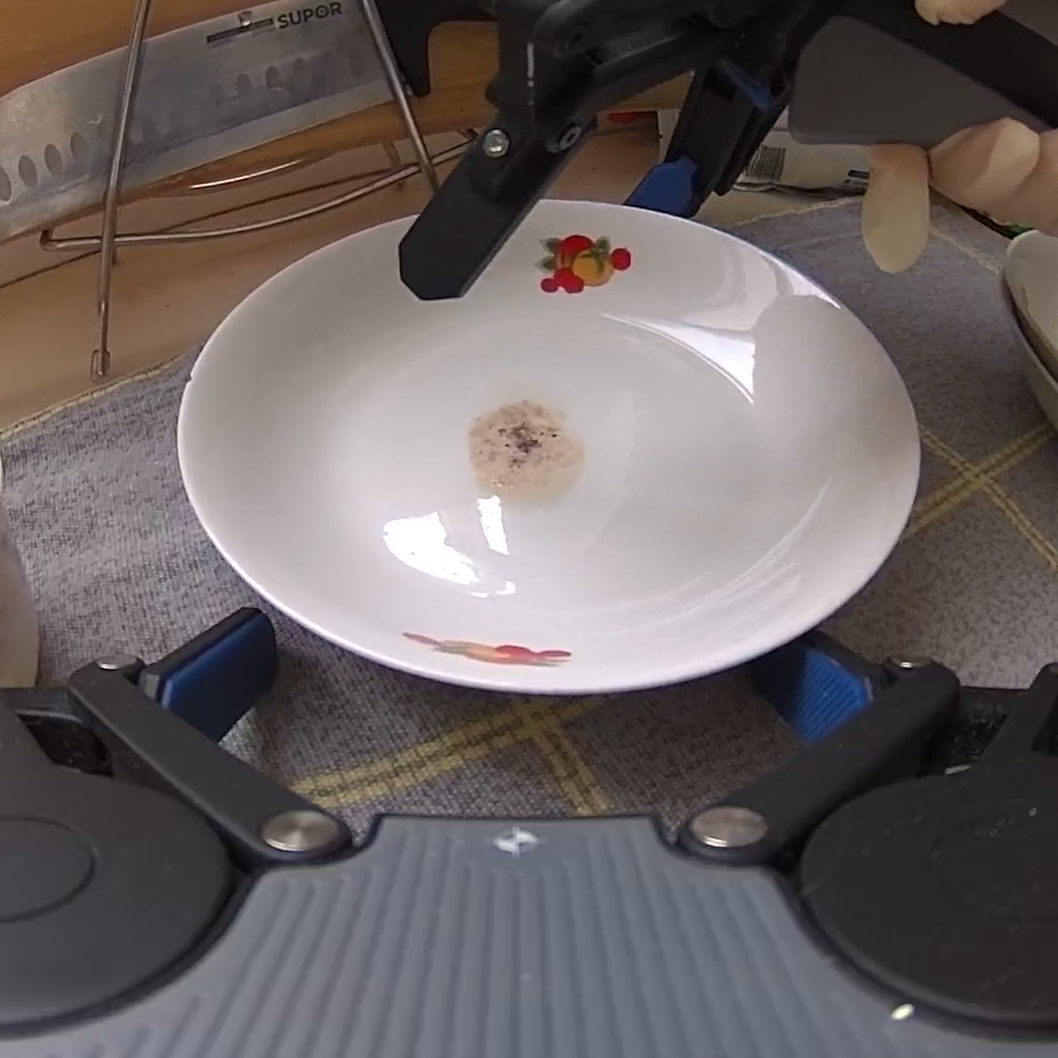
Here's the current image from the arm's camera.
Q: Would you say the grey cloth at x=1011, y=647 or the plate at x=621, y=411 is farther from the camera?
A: The plate is the farther one.
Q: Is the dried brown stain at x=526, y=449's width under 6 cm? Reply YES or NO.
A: YES
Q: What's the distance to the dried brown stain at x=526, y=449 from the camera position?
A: Its depth is about 19.0 cm.
